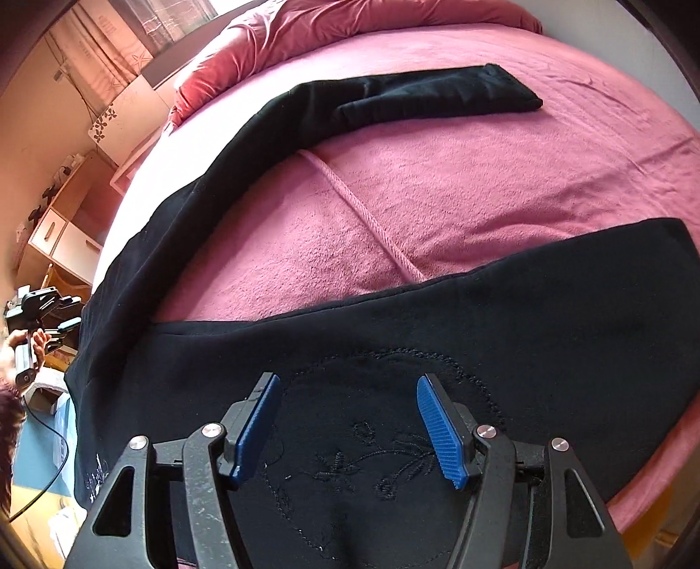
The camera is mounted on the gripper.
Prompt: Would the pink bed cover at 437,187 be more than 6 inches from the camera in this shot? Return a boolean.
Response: true

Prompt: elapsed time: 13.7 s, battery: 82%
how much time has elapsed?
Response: 13.7 seconds

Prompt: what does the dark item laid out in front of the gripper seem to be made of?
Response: soft fabric

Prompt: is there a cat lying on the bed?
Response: no, there's no cat on the bed.

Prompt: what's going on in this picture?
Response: a gripper with blue pads is held over a dark piece of clothing spread on a pink bed, with a hand holding another device off to the left.

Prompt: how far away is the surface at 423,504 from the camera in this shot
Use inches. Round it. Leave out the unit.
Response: 4

